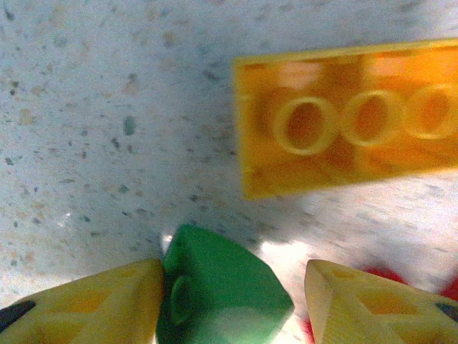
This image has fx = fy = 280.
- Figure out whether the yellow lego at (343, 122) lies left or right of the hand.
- right
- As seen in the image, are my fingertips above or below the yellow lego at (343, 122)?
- below
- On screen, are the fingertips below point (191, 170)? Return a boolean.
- true
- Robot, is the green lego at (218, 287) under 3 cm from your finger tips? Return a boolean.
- true
